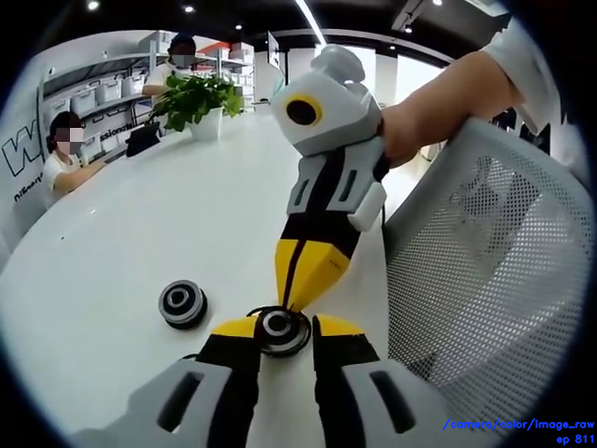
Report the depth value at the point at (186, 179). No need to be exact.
0.4 meters

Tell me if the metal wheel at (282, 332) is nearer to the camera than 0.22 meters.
yes

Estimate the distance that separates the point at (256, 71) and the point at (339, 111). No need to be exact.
5.7 meters

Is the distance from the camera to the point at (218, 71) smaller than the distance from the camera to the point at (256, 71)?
yes

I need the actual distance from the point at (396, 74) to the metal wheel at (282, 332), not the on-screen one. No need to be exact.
5.8 meters

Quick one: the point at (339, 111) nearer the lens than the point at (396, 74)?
yes

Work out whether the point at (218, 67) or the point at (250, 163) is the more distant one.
the point at (218, 67)

